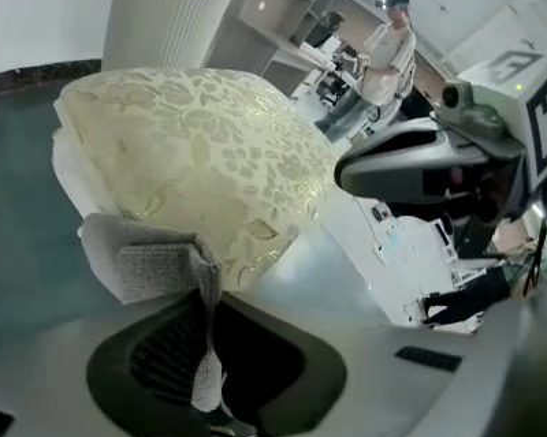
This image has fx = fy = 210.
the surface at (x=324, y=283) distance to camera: 0.846 m
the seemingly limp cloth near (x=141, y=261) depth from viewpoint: 0.104 m
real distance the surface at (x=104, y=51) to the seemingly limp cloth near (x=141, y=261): 0.602 m
